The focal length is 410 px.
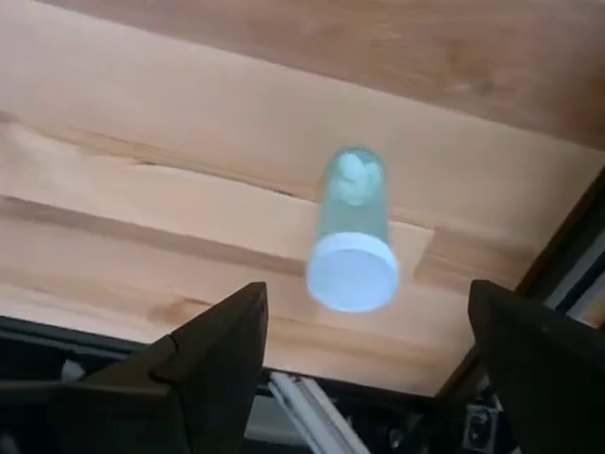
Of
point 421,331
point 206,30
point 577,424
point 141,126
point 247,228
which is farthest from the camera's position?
point 421,331

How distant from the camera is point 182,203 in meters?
0.18

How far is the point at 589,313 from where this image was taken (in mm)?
184

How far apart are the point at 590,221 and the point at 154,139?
0.578 feet

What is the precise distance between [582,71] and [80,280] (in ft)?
0.81

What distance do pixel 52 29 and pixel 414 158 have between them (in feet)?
0.45

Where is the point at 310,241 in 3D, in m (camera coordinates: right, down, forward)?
(0.004, 0.007, 0.190)

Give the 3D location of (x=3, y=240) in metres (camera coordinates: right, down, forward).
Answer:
(-0.148, 0.007, 0.213)

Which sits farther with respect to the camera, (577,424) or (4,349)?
(4,349)

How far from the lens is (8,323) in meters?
0.26

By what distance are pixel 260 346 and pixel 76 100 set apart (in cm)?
12.5

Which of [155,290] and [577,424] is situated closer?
[577,424]

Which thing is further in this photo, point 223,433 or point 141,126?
point 141,126

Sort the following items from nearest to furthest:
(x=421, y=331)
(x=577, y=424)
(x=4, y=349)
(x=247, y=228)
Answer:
1. (x=577, y=424)
2. (x=247, y=228)
3. (x=421, y=331)
4. (x=4, y=349)

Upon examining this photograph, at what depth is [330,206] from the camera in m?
0.14

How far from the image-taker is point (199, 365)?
0.07 meters

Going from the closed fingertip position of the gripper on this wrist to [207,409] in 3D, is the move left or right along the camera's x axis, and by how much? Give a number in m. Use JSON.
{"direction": "left", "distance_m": 0.035}

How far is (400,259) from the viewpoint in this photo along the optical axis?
0.19 meters

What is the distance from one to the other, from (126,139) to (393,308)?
0.15 meters

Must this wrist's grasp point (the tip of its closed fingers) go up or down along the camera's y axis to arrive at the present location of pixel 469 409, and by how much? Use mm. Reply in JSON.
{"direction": "down", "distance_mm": 83}

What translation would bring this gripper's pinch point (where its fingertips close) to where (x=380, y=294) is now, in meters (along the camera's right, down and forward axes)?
(0.003, 0.001, 0.009)

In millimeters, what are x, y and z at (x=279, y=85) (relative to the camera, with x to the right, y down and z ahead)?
(-8, -51, 147)

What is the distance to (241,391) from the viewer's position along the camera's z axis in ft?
0.28

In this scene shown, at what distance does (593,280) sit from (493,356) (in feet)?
0.34

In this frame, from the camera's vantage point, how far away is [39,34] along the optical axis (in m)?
0.15

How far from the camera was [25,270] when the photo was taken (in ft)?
0.74

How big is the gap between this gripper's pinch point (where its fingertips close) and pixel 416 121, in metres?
0.07
